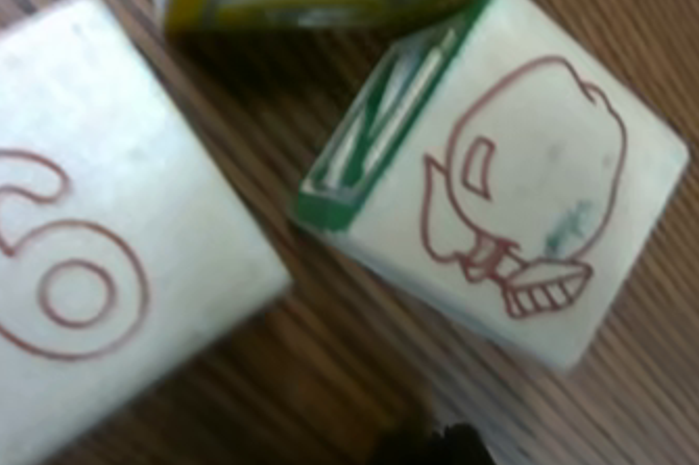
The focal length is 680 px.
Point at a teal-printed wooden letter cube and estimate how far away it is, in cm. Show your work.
Location: (495, 178)
Endpoints: (424, 299), (581, 48)
Size in pixels = √((581 − 424)² + (299 − 48)²) = 296 px
True size ≈ 3.0 cm
Distance from the camera = focal length × true size ÷ size in pixels = 680 × 3.0 ÷ 296 = 6.9 cm
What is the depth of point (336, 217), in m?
0.066
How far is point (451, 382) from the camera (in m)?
0.101
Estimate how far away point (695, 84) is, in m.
0.113
